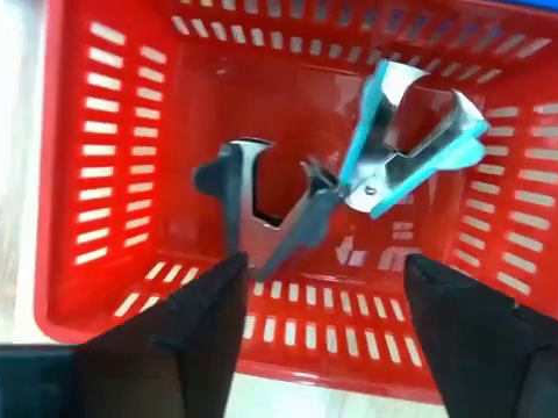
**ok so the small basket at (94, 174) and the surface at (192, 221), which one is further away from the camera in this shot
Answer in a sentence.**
Depth comparison of the small basket at (94, 174) and the surface at (192, 221): the farther is the surface at (192, 221).

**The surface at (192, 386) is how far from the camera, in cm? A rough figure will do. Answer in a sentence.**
From where the picture was taken, the surface at (192, 386) is about 6 cm away.

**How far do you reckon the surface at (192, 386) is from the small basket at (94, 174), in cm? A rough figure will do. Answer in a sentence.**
The distance from the surface at (192, 386) to the small basket at (94, 174) is 10 cm.

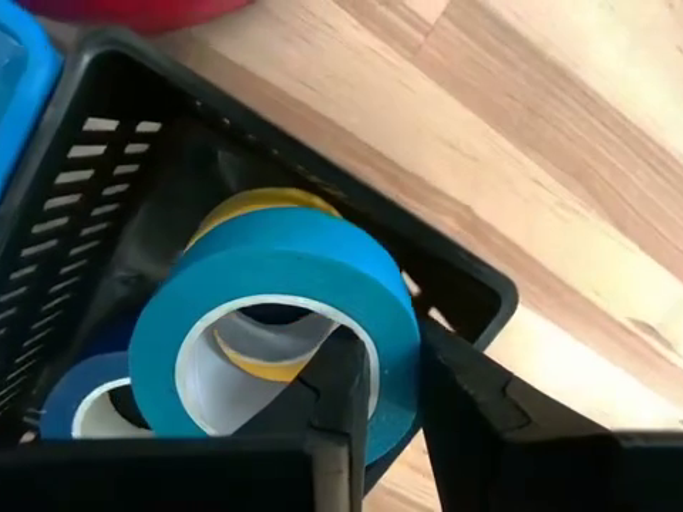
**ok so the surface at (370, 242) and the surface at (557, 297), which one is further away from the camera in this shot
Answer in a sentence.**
Depth comparison of the surface at (370, 242) and the surface at (557, 297): the farther is the surface at (557, 297).

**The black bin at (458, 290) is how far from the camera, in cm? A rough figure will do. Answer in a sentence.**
From where the picture was taken, the black bin at (458, 290) is about 11 cm away.

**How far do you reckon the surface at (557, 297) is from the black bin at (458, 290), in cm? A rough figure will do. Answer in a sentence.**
The distance from the surface at (557, 297) to the black bin at (458, 290) is 9 cm.

